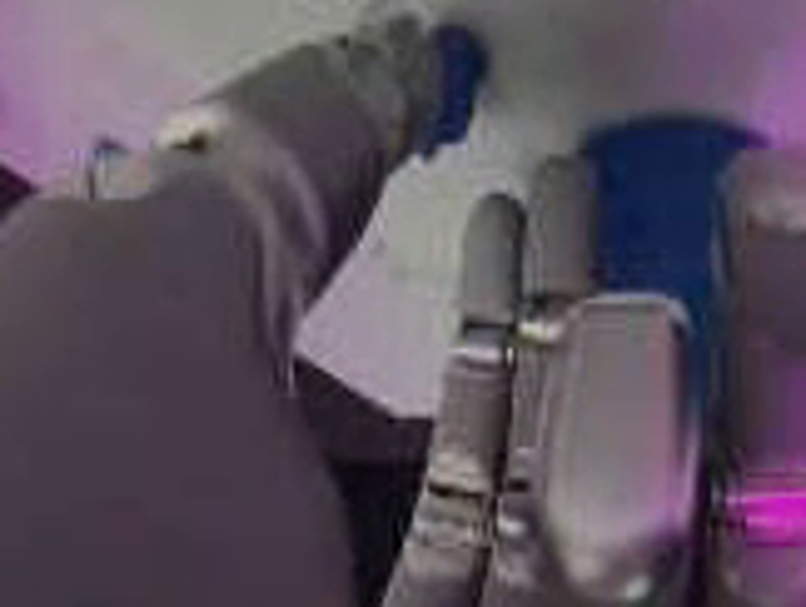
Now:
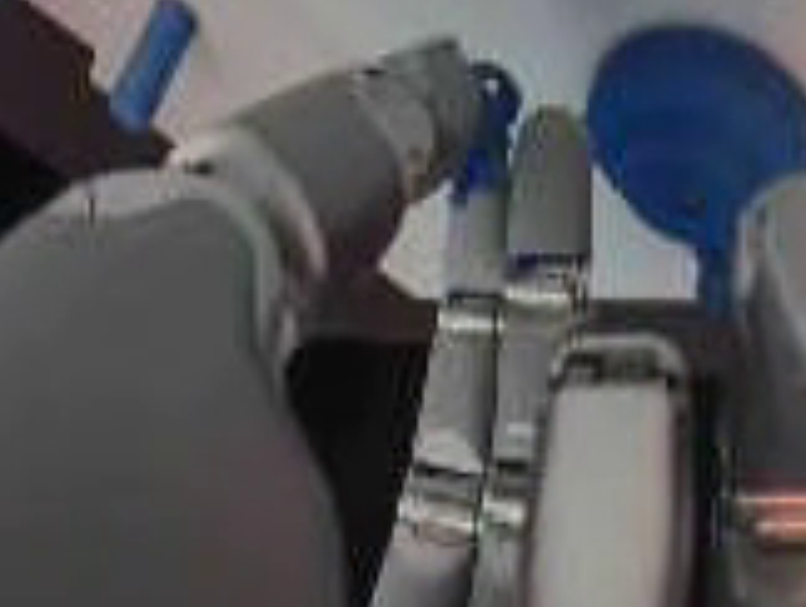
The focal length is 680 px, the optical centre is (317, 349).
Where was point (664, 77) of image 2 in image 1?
[639, 175]
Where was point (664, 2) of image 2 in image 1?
[632, 97]
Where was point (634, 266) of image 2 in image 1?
hidden
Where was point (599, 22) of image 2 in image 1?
[562, 125]
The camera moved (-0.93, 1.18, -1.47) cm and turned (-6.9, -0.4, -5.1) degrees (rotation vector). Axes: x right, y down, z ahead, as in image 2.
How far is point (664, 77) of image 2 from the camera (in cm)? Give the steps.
Match in image 1: (639, 175)
Lens distortion: too large to triangulate
Depth: about 13.0 cm
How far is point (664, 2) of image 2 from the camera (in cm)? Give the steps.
Match in image 1: (632, 97)
Lens distortion: too large to triangulate
Depth: about 12.3 cm
